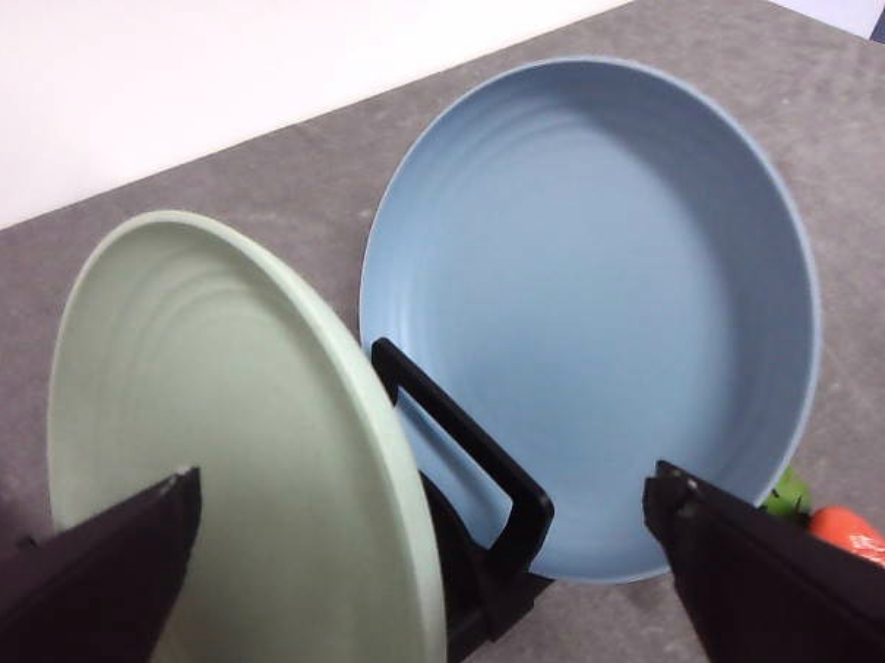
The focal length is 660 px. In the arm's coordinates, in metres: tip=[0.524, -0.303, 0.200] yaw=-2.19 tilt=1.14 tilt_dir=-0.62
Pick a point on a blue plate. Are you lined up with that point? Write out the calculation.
Blue plate: pixel (593, 308)
Spot straight below the gripper: (427, 540)
Offset right in the image: about 0.066 m
Offset up in the image: about 0.124 m
Image right, in the arm's axes = (cos(yaw), sin(yaw)) = (cos(-2.19), sin(-2.19)) = (-0.580, -0.814)
Image up, in the arm's axes = (-sin(yaw), cos(yaw)) = (0.814, -0.580)
Move = offset right * image right + offset up * image up = 0.066 * (-0.580, -0.814) + 0.124 * (0.814, -0.580) = (0.063, -0.126) m
Target = tip + move = (0.524, -0.303) + (0.063, -0.126) = (0.587, -0.429) m
Distance to move = sqrt(0.063^2 + (-0.126)^2) = 0.141 m
Lined up (within 0.02 m)? 0.141 >= 0.02, so no
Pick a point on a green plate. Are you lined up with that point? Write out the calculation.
Green plate: pixel (228, 469)
Spot straight below the gripper: (427, 540)
Offset right in the image: about -0.061 m
Offset up in the image: about 0.045 m
Image right, in the arm's axes = (cos(yaw), sin(yaw)) = (cos(-2.19), sin(-2.19)) = (-0.580, -0.814)
Image up, in the arm's axes = (-sin(yaw), cos(yaw)) = (0.814, -0.580)
Move = offset right * image right + offset up * image up = -0.061 * (-0.580, -0.814) + 0.045 * (0.814, -0.580) = (0.072, 0.024) m
Target = tip + move = (0.524, -0.303) + (0.072, 0.024) = (0.596, -0.279) m
Distance to move = sqrt(0.072^2 + 0.024^2) = 0.076 m
Lined up (within 0.02 m)? 0.076 >= 0.02, so no
